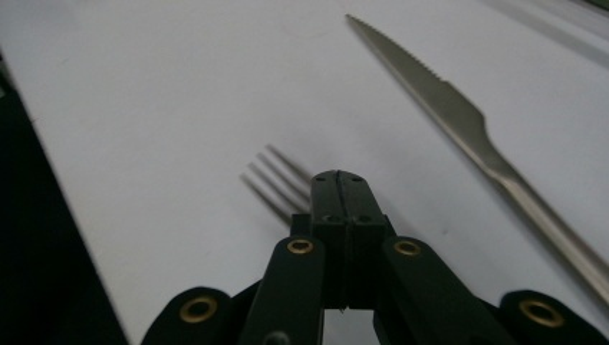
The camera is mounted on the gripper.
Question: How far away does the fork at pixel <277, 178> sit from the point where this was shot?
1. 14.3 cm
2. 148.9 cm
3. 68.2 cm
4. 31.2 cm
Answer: 1

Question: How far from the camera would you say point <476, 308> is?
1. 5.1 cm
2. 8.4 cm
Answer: 1

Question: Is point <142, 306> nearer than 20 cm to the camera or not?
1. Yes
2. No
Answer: 1

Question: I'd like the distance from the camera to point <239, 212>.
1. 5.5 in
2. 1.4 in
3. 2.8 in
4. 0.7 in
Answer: 1

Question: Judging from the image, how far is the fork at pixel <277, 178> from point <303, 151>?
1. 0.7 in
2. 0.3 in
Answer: 1

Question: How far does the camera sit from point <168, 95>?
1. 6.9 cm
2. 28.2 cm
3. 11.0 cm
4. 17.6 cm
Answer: 4

